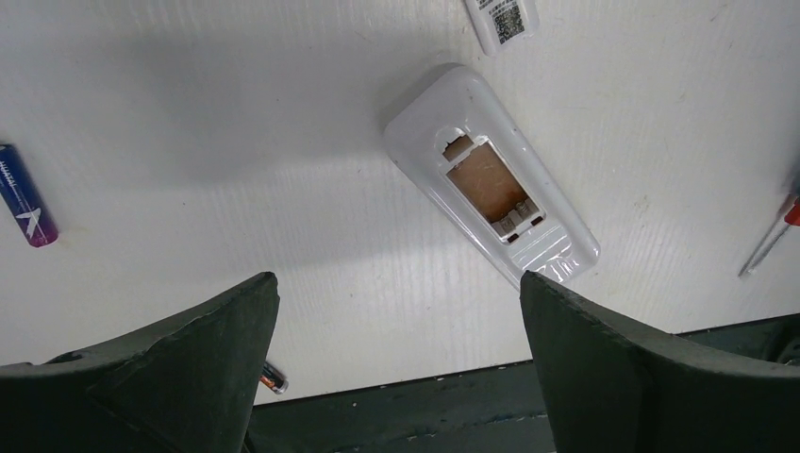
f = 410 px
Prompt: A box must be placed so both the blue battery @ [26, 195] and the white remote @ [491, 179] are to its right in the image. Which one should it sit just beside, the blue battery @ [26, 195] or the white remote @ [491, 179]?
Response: the blue battery

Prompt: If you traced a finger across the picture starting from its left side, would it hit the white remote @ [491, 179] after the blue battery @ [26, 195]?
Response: yes

